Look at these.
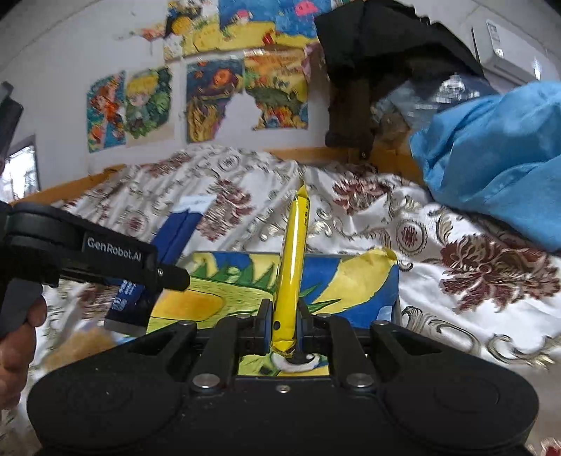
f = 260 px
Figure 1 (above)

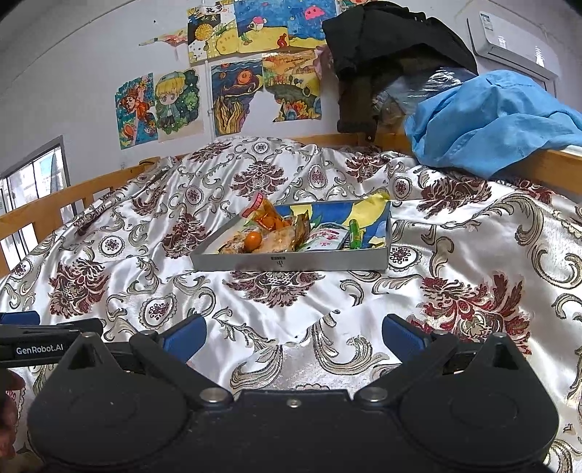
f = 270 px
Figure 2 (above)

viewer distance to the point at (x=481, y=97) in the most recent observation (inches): 15
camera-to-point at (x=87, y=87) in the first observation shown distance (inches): 34
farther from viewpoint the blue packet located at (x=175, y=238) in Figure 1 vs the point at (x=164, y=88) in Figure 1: point at (x=164, y=88) in Figure 1
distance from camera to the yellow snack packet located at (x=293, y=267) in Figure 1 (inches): 5
